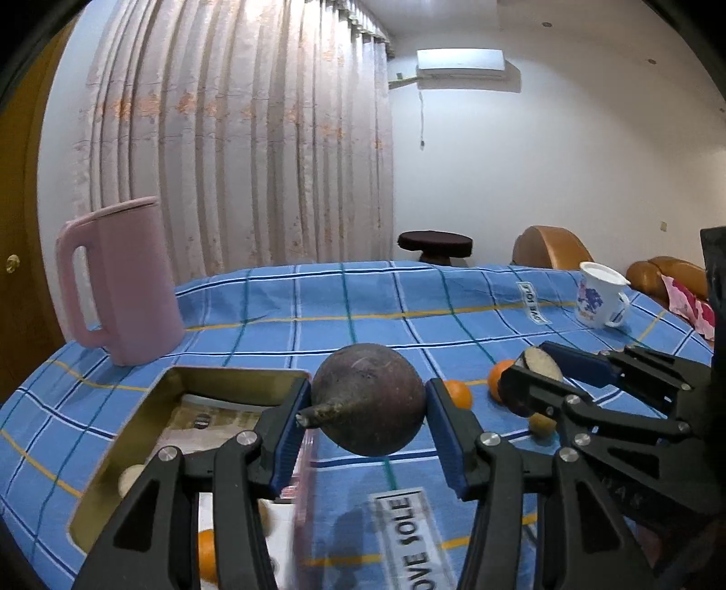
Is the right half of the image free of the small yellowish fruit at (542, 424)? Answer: No.
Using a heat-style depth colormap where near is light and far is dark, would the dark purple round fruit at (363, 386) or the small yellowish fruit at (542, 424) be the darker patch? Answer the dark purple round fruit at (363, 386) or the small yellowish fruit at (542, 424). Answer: The small yellowish fruit.
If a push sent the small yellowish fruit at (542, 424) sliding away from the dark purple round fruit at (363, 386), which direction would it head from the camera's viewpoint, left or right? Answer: Right.
